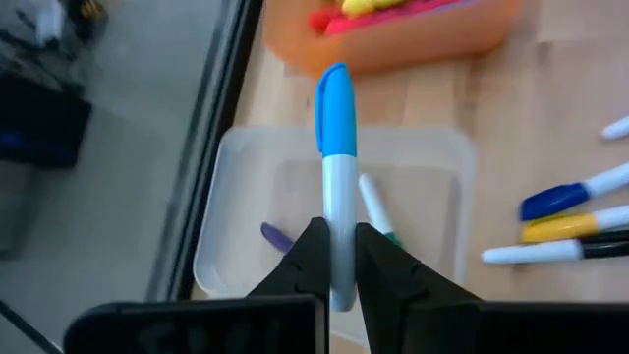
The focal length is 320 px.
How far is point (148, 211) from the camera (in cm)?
165.9
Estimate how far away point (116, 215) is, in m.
1.795
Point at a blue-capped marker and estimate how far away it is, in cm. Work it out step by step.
Pixel: (335, 113)
Opposite edges: (332, 66), (346, 310)
Apparent size = sqrt((346 - 332)^2 + (310 - 66)^2) = 244 px
True size: about 8.2 cm
Depth = focal length * true size / apparent size = 320 * 8.2 / 244 = 10.8 cm
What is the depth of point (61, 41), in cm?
258.9
